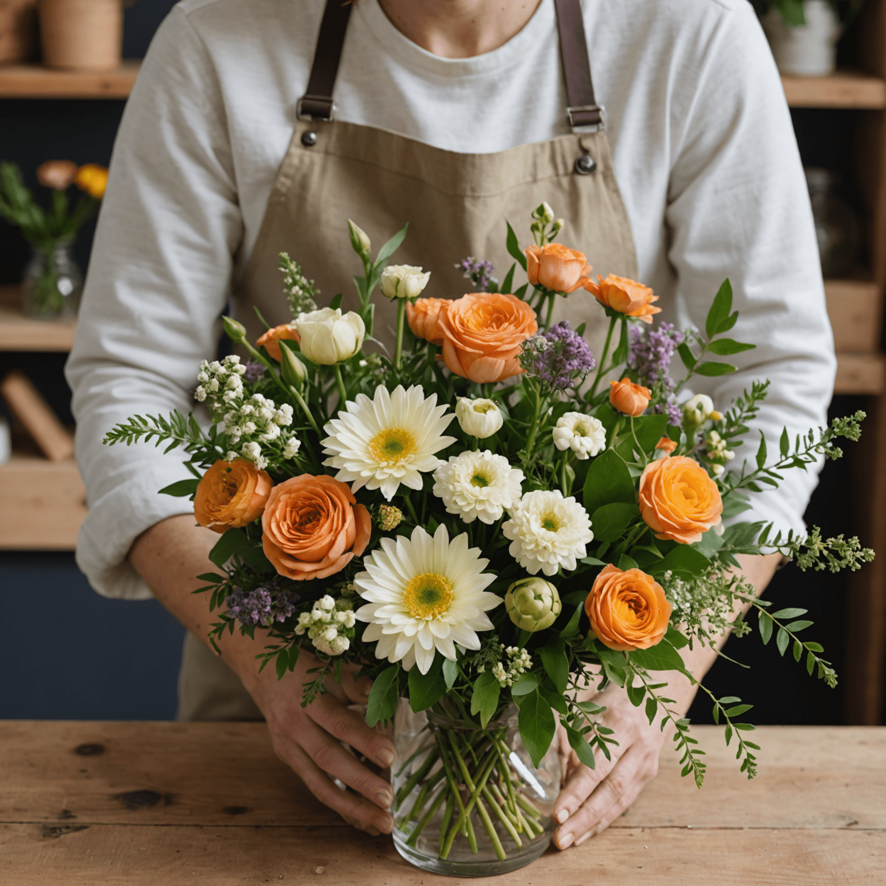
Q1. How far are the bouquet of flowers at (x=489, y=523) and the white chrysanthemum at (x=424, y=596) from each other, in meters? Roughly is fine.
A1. About 0.06m.

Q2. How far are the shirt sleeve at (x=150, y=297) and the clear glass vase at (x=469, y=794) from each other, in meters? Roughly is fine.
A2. About 0.51m.

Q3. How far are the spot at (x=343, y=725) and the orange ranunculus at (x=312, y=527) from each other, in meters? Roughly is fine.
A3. About 0.22m.

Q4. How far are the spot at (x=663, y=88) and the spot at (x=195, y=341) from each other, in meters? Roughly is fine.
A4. About 0.44m.

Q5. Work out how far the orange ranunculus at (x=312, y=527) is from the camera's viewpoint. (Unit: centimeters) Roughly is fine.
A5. It's 88cm away.

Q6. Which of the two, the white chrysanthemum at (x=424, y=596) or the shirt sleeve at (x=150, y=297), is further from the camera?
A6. The shirt sleeve, by depth.

